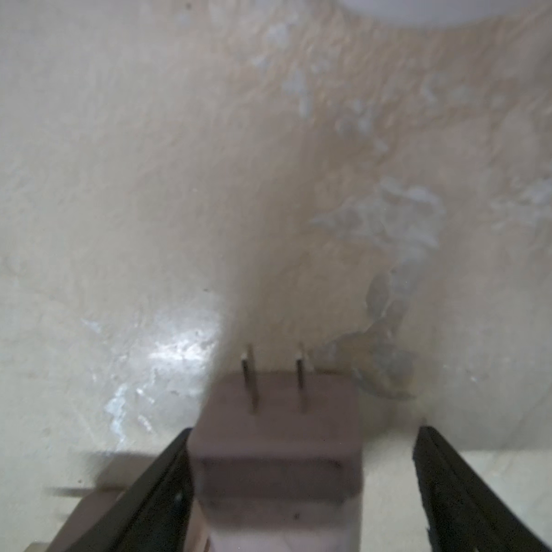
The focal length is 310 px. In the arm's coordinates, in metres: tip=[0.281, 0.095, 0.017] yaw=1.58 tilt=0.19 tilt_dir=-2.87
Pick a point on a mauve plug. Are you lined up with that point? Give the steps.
Mauve plug: at (283, 440)
Spot straight below the gripper: (311, 451)
Offset right in the picture ~ -0.006 m
Offset up in the picture ~ 0.020 m
Picture right, in the arm's axes = (cos(yaw), sin(yaw)) = (cos(1.58), sin(1.58)) = (-0.009, 1.000)
Picture up, in the arm's axes = (-sin(yaw), cos(yaw)) = (-1.000, -0.009)
Move = offset right * picture right + offset up * picture up = -0.006 * (-0.009, 1.000) + 0.020 * (-1.000, -0.009) = (-0.020, -0.006) m
Target = tip + move = (0.281, 0.095) + (-0.020, -0.006) = (0.261, 0.089) m
Distance to move = sqrt((-0.020)**2 + (-0.006)**2) = 0.021 m
Lined up (within 0.02 m)? 0.021 >= 0.02, so no
